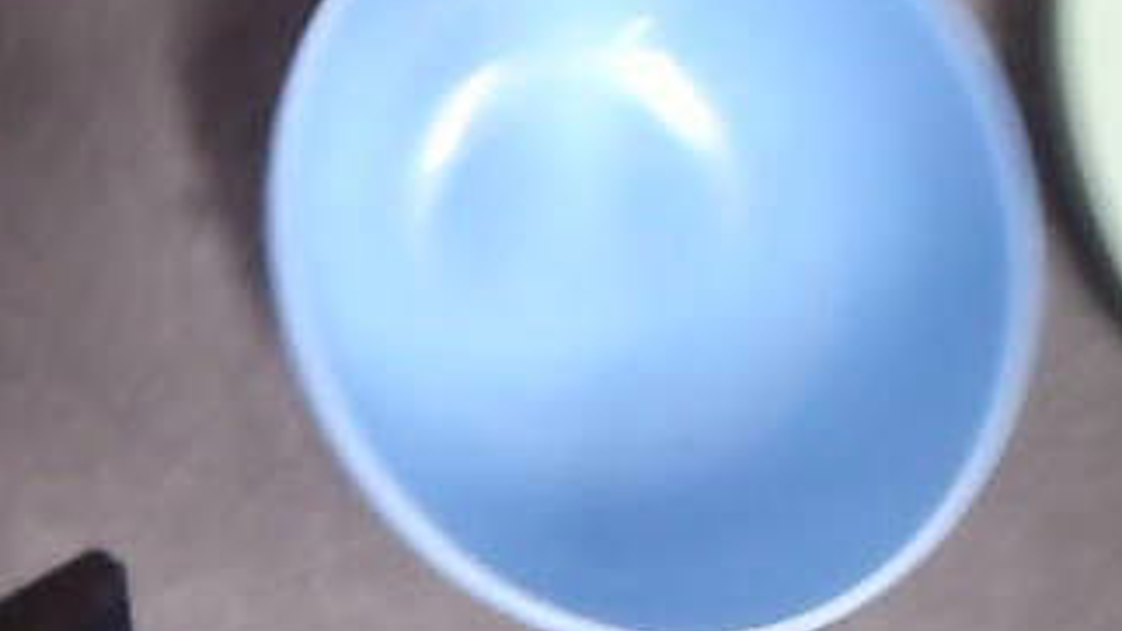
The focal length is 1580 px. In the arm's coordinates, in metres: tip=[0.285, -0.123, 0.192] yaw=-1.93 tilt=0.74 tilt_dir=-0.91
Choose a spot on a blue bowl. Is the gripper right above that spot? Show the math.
Blue bowl: pixel (660, 221)
Where the gripper would land: (296, 607)
Offset right in the picture ≈ 0.064 m
Offset up in the picture ≈ 0.073 m
Picture right, in the arm's axes = (cos(yaw), sin(yaw)) = (cos(-1.93), sin(-1.93)) = (-0.352, -0.936)
Picture up, in the arm's axes = (-sin(yaw), cos(yaw)) = (0.936, -0.352)
Move = offset right · picture right + offset up · picture up = 0.064 · (-0.352, -0.936) + 0.073 · (0.936, -0.352) = (0.046, -0.086) m
Target = tip + move = (0.285, -0.123) + (0.046, -0.086) = (0.331, -0.209) m
Distance to move = √(0.046² + (-0.086)²) = 0.098 m
Lined up (within 0.02 m)? 0.098 ≥ 0.02, so no
